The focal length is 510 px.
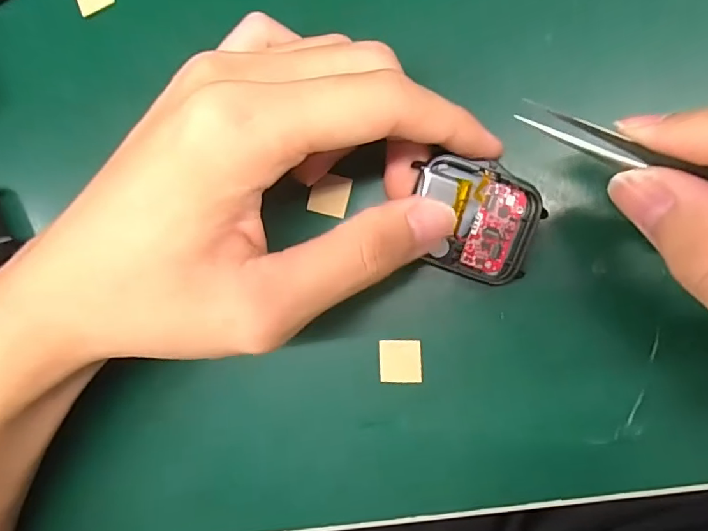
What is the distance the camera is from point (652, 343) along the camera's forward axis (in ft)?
0.558

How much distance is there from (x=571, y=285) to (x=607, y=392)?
0.126ft

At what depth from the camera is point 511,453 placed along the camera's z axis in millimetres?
182

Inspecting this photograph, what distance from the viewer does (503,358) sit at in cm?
18.4

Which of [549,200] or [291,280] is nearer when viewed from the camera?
[291,280]

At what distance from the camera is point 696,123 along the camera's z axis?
0.124m

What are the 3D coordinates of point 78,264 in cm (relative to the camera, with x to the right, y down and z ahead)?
(-8.0, 0.0, 14.9)

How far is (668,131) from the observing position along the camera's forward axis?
0.129 metres

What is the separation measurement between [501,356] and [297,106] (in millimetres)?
113

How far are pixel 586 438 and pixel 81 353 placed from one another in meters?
0.167

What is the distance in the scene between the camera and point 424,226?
0.517 feet

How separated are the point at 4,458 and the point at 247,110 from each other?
14.5 cm

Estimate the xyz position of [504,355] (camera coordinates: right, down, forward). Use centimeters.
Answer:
(5.4, 3.2, 18.4)

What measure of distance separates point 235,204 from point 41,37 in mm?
171

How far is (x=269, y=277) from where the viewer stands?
0.143m

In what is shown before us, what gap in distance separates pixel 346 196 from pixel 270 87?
6.8cm

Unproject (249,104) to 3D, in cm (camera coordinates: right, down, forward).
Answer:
(-2.6, -4.1, 12.8)

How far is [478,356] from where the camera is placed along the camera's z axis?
7.30 inches

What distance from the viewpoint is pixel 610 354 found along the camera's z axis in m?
0.174

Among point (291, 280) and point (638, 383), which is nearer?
point (291, 280)

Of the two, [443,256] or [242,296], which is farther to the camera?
[443,256]
